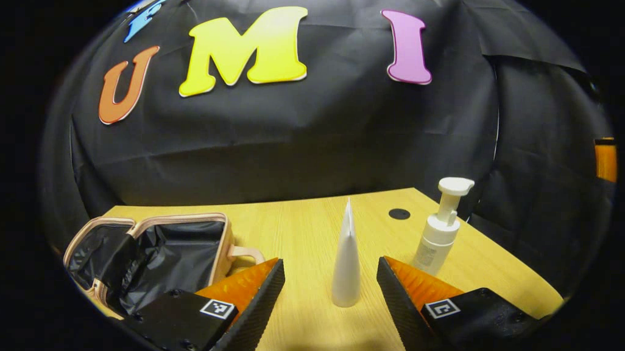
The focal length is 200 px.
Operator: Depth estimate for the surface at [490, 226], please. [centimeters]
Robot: 45.8 centimetres
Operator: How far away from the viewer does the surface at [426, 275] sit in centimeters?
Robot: 9.1 centimetres
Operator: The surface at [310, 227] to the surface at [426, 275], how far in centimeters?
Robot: 31.2 centimetres
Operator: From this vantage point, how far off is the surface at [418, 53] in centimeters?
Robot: 38.7 centimetres
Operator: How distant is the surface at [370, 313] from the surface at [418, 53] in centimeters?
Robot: 68.3 centimetres
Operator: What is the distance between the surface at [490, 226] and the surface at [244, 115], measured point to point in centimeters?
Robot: 88.7 centimetres
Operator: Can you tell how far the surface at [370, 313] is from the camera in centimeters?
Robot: 17.8 centimetres
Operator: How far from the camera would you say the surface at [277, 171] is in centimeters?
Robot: 48.1 centimetres
